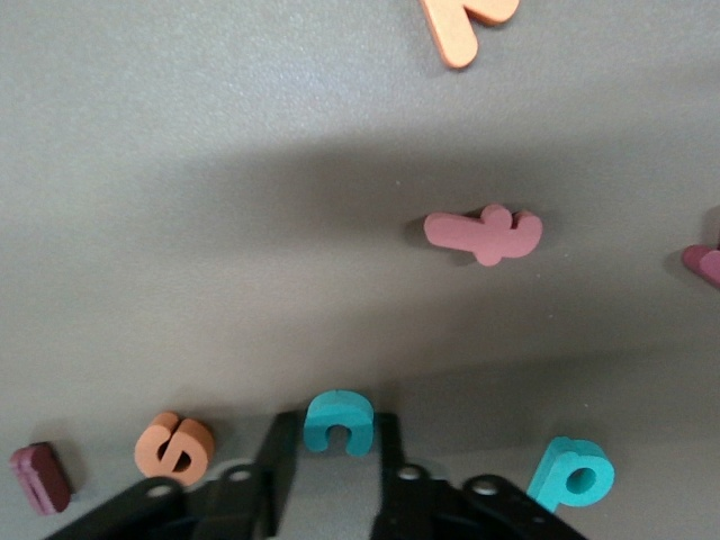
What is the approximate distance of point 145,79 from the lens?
0.119 m

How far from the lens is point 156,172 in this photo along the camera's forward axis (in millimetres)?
127

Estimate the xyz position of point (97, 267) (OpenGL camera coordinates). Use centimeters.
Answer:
(-8.4, 0.2, -13.6)

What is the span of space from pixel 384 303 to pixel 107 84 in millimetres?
101

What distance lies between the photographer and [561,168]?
0.418ft

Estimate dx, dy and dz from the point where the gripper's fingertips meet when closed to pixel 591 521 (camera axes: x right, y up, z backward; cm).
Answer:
(10.0, -3.5, -0.5)

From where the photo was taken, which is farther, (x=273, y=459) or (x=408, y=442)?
(x=408, y=442)

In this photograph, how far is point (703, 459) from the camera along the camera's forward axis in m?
0.161

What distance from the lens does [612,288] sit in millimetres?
139

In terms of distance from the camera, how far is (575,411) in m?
0.154

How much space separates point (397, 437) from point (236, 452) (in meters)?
0.061

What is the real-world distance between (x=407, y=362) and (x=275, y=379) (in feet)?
0.150

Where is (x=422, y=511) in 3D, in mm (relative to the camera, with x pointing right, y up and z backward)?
(13, -52, -96)

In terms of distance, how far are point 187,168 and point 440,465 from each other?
0.439 ft

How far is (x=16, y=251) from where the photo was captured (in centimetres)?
13.4

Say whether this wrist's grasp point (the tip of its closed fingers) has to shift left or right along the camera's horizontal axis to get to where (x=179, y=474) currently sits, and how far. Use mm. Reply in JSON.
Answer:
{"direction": "left", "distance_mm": 55}

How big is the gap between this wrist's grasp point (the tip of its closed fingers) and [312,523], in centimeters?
3.6

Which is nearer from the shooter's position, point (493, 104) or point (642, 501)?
point (493, 104)

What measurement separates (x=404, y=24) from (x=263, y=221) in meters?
0.067

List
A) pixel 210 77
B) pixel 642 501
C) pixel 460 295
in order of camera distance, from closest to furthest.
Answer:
pixel 210 77
pixel 460 295
pixel 642 501

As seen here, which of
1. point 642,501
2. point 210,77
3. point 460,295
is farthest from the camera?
point 642,501

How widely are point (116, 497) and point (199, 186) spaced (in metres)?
0.085

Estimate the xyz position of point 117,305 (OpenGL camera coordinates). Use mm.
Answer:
(-80, -10, -140)

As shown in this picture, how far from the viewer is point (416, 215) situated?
0.433 ft

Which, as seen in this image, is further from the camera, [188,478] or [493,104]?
[188,478]

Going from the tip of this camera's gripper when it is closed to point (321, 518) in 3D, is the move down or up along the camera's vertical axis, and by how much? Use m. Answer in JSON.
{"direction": "down", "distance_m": 0.032}

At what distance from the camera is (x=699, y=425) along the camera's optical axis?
0.512 feet
